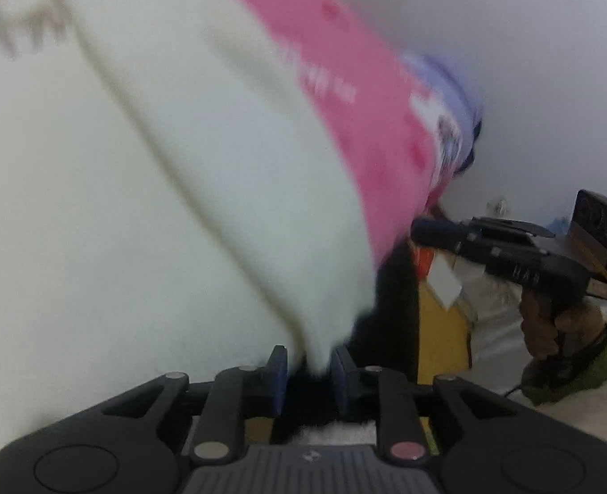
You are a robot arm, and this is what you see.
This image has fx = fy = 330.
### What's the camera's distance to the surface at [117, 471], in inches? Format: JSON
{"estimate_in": 1.8}

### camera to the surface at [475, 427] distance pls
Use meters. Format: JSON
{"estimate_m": 0.060}

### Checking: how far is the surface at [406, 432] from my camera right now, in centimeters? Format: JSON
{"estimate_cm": 6.2}

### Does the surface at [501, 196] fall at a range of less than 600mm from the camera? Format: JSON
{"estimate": false}

